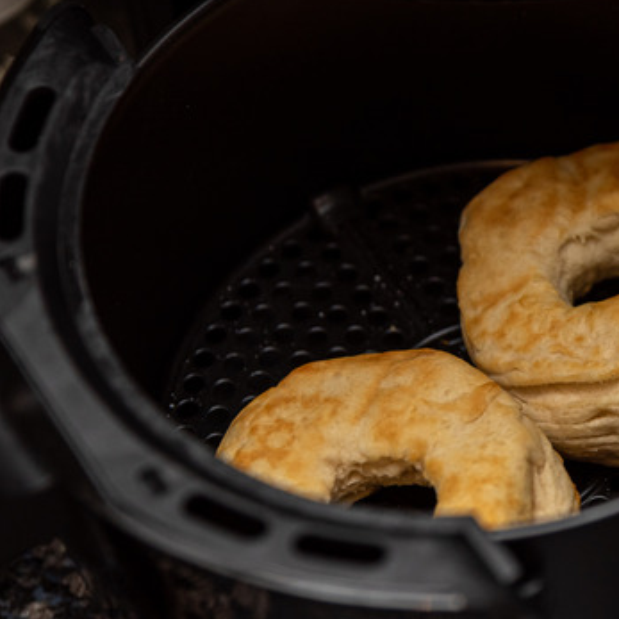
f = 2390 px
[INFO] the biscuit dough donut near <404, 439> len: 0.083 meters
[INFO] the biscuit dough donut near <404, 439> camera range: 0.599 meters
